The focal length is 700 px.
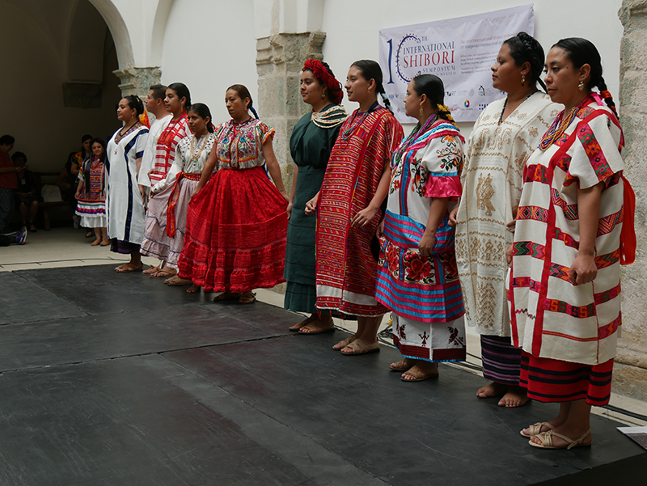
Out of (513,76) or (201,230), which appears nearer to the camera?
(513,76)

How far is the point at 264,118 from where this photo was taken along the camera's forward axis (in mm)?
6457

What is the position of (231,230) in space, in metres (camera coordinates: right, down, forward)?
(-0.66, -0.09, 5.02)

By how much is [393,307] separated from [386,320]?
7.08ft

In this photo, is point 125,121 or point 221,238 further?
point 125,121

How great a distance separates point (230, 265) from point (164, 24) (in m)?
4.54

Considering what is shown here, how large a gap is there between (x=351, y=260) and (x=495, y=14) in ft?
6.23

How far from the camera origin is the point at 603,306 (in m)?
2.44

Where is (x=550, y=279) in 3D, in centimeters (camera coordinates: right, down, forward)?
(79, 13, 246)

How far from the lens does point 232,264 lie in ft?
16.7

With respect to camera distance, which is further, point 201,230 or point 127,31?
point 127,31

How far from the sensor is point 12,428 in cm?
272

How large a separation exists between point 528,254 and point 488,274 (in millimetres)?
398

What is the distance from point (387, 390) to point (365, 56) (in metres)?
3.23

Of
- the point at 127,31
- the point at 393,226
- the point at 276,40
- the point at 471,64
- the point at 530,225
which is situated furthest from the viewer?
the point at 127,31

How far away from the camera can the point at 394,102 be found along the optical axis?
540 cm

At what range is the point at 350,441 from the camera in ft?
8.67

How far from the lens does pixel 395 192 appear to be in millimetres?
3365

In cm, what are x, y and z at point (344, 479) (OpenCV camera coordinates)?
(7, 79, 233)

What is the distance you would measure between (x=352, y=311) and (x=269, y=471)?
1.49 m

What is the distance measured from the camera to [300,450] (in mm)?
2564

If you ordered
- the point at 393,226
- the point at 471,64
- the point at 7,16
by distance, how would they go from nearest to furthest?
1. the point at 393,226
2. the point at 471,64
3. the point at 7,16

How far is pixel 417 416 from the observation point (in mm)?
2910
